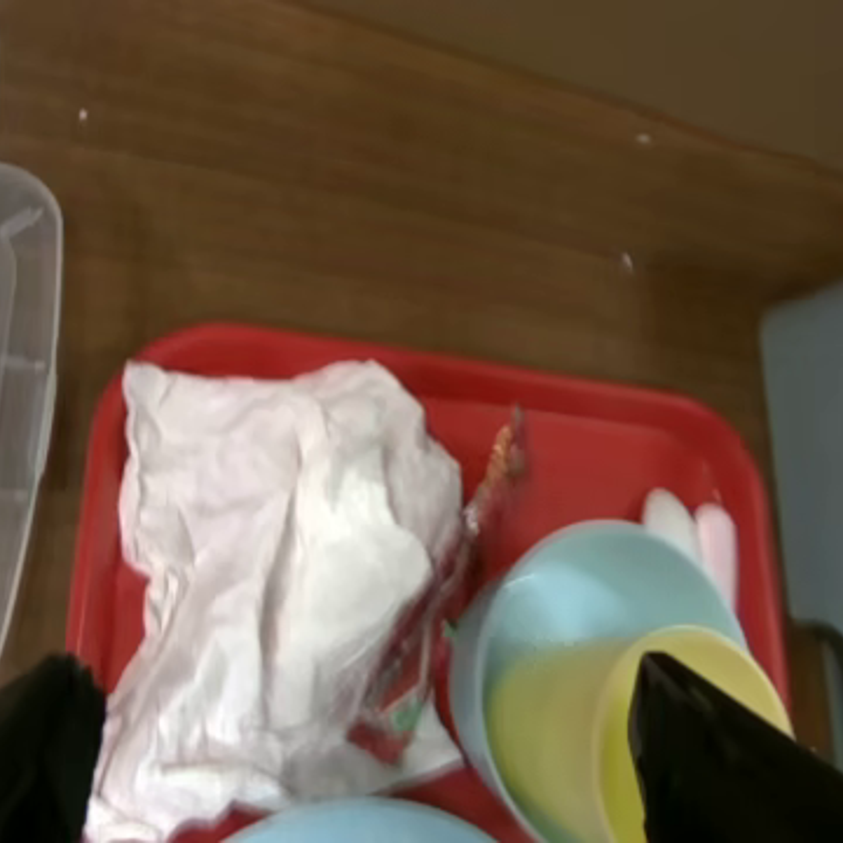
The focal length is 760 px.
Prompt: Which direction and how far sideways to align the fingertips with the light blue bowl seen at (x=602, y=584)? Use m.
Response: right by 0.096

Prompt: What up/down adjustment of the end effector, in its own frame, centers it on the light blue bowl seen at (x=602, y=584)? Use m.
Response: down by 0.121

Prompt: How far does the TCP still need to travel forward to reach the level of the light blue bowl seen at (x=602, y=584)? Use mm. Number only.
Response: 176

